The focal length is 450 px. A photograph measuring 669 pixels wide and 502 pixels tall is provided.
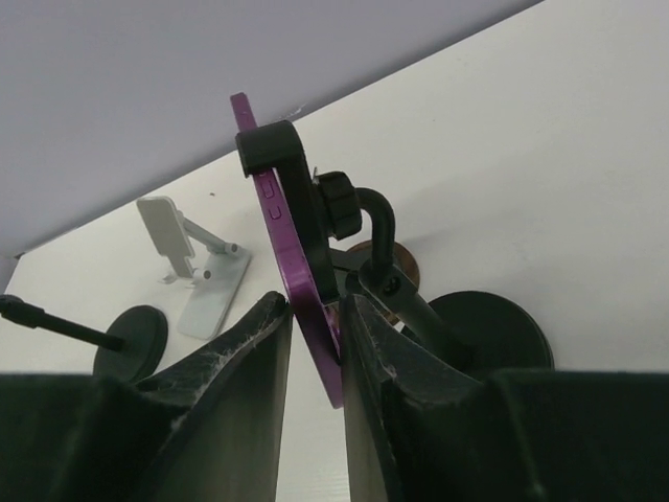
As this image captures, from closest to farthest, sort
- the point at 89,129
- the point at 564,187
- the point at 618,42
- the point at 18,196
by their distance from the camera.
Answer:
the point at 564,187 → the point at 618,42 → the point at 89,129 → the point at 18,196

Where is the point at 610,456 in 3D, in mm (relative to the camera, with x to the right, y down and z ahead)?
(19, 14, 31)

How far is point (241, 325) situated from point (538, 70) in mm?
439

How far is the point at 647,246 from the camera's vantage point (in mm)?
310

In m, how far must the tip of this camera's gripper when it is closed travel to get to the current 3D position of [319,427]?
0.250

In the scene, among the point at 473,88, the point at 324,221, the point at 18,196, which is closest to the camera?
the point at 324,221

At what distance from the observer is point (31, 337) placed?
0.687 metres

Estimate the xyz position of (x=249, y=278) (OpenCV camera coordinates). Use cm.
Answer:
(-9.5, 3.1, 49.8)

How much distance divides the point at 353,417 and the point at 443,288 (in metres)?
0.291

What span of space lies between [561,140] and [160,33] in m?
0.450

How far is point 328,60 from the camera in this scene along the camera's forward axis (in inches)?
21.73

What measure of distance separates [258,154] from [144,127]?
57.7 cm

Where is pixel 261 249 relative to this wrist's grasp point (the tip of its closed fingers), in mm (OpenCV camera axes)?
(-76, -19, 363)

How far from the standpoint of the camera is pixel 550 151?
15.21 inches

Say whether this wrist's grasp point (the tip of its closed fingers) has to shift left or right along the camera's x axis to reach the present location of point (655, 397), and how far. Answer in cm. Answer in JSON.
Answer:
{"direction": "right", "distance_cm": 3.1}

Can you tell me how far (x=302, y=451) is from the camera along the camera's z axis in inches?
14.24

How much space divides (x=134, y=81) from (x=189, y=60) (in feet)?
0.281

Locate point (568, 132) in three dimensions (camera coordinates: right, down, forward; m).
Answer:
(0.199, -0.101, 0.386)

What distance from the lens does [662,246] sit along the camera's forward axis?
0.305m

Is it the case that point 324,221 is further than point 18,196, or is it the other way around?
point 18,196

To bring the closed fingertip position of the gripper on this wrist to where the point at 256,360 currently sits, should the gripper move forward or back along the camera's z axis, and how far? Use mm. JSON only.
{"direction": "back", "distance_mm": 59}

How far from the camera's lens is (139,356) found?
504mm

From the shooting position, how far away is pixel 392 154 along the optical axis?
481mm

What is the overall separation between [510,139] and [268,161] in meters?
0.338

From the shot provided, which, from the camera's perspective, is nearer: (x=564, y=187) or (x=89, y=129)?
(x=564, y=187)

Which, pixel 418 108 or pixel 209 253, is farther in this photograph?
pixel 209 253

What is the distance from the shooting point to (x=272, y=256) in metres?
0.497
